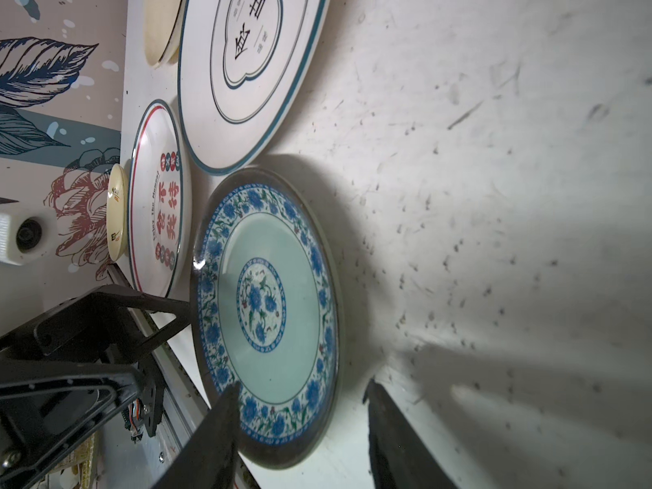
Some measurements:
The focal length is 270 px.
Input: Compute the depth of the point at 552,424 in camera coordinates. [inches] Number only.
Output: 3.1
Input: the depth at the point at 141,146? [inches] Number only.
Output: 12.4
Input: distance camera the point at 513,155
[inches] Number only.
Output: 3.4
Input: Which sits further from the lens, the point at 76,435 or the point at 609,267?
Output: point at 76,435
